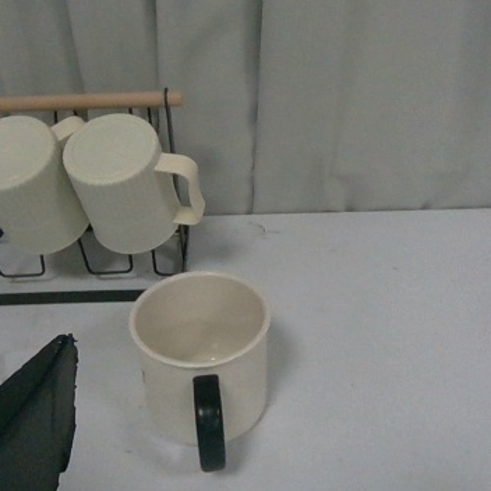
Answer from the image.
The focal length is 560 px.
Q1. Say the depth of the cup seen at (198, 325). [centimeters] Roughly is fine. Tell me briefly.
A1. The depth of the cup seen at (198, 325) is 43 centimeters.

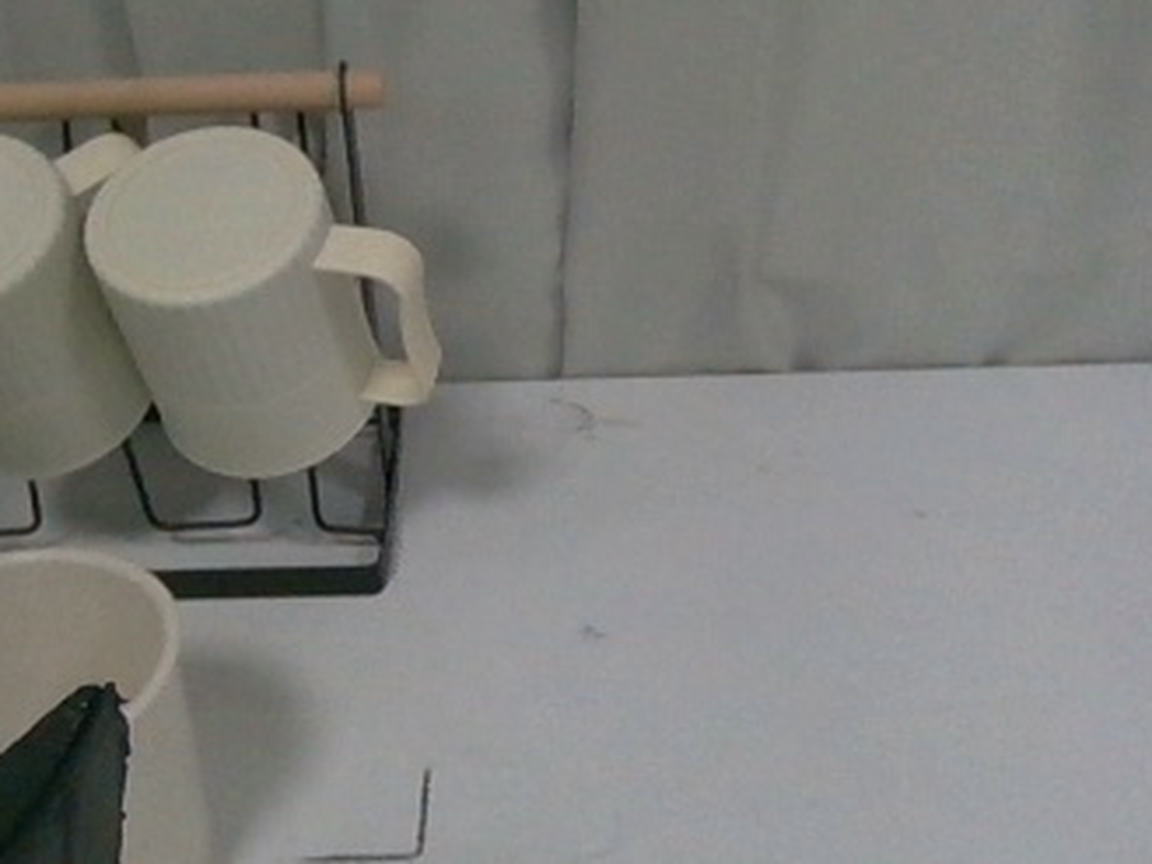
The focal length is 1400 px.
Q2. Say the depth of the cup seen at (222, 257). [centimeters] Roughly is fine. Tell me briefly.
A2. The depth of the cup seen at (222, 257) is 42 centimeters.

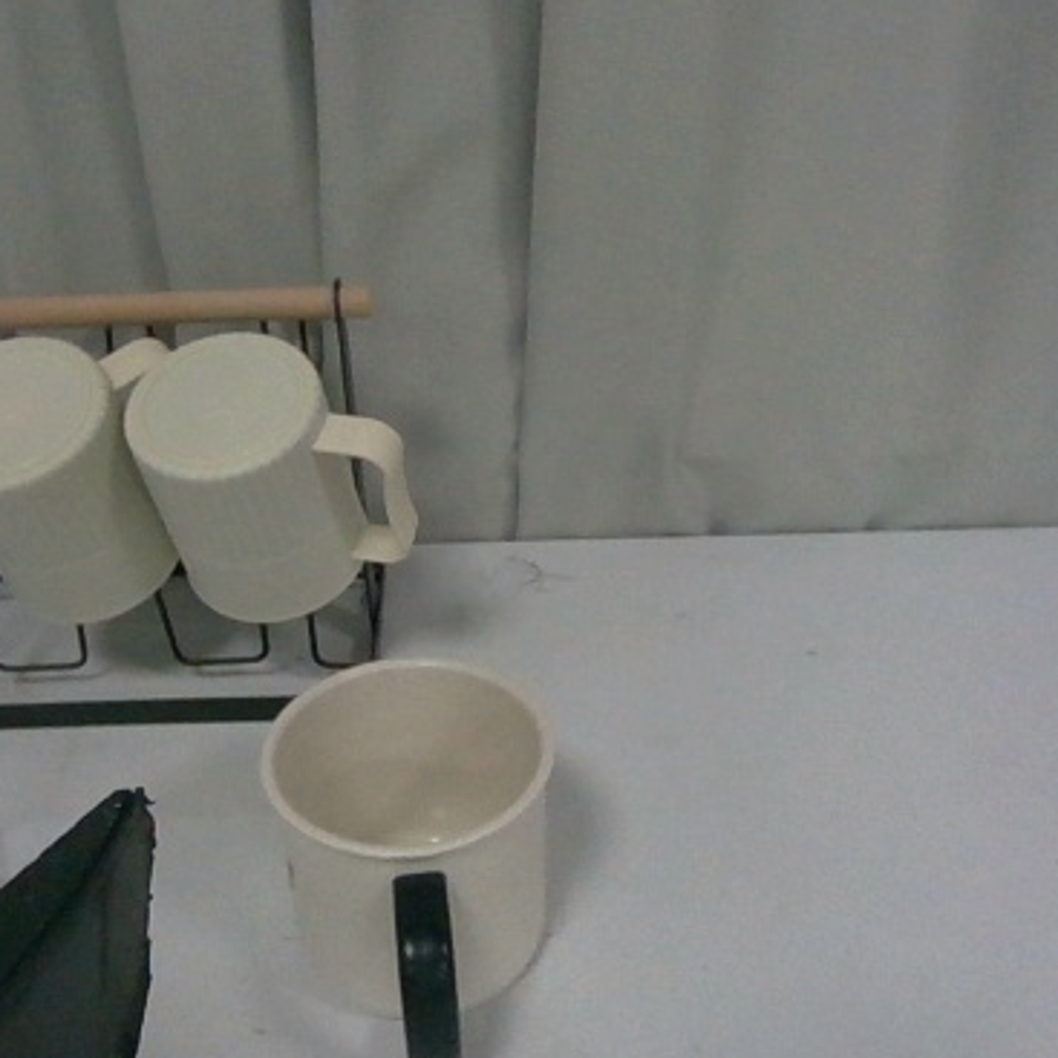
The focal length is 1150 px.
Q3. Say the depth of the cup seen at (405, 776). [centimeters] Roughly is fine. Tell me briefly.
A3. The depth of the cup seen at (405, 776) is 44 centimeters.

